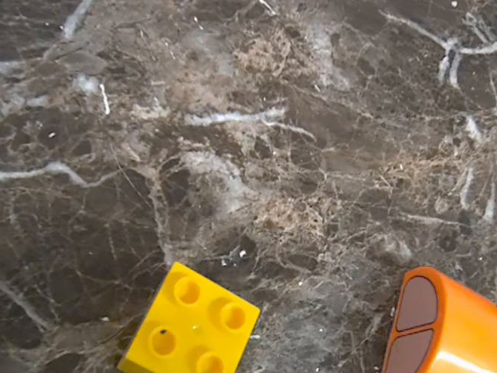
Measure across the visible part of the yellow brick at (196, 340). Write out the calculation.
True size ≈ 3.1 cm
Endpoints: (146, 314), (238, 363)
Size in pixels = √((238 − 146)² + (363 − 314)²) = 104 px
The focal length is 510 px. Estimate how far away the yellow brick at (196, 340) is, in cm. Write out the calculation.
Depth = focal length × true size ÷ size in pixels = 510 × 3.1 ÷ 104 = 15.2 cm
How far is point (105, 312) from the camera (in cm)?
18.3
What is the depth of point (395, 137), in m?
0.257
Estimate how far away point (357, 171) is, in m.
0.242
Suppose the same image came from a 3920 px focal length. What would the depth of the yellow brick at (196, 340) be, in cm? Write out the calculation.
Depth = focal length × true size ÷ size in pixels = 3920 × 3.1 ÷ 104 = 116.8 cm
